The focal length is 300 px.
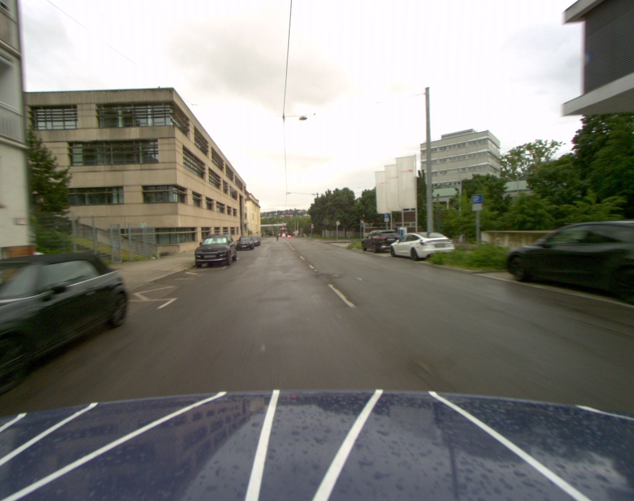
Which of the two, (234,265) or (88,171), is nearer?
(234,265)

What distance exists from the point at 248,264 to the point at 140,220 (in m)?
17.3

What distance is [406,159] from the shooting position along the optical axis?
89.2 feet

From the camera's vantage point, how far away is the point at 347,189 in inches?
2933

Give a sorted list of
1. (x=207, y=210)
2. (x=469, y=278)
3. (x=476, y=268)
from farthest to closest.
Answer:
1. (x=207, y=210)
2. (x=476, y=268)
3. (x=469, y=278)

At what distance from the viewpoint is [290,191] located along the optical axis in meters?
52.0

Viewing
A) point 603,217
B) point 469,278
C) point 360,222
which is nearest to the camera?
point 469,278

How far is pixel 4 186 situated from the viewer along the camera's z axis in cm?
741

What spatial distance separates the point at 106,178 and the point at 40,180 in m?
15.3

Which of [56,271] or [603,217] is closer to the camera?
[56,271]

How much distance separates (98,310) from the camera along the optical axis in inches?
185

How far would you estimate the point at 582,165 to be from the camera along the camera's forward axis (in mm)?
57881

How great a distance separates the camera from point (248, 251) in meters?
30.4

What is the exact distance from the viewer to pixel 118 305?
5333 millimetres

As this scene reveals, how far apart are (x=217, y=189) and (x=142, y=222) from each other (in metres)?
20.3

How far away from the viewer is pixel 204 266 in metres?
17.6

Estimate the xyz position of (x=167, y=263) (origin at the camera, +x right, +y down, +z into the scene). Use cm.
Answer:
(-925, 84, 1766)

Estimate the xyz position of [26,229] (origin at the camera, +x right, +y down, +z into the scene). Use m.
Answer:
(-8.87, -0.61, 8.15)

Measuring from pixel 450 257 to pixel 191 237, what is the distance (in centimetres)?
2927

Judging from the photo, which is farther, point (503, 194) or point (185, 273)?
point (503, 194)

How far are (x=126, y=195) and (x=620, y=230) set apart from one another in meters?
32.5

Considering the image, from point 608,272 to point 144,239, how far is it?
23215 millimetres

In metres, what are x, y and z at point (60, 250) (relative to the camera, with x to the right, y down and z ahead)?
(-12.93, 0.03, 13.71)
